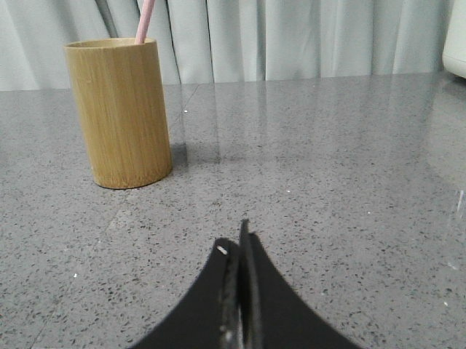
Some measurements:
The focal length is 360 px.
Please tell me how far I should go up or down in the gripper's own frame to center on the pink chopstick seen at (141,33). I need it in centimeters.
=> up 7 cm
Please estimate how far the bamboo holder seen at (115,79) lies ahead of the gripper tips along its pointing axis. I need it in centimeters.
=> 21 cm
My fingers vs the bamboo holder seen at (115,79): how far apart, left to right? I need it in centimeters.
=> left 10 cm
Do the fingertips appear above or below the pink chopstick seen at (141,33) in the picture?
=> below
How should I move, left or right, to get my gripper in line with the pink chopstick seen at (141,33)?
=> left
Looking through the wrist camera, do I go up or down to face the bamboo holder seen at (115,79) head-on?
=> up
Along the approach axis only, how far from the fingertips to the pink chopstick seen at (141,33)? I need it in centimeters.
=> 23 cm
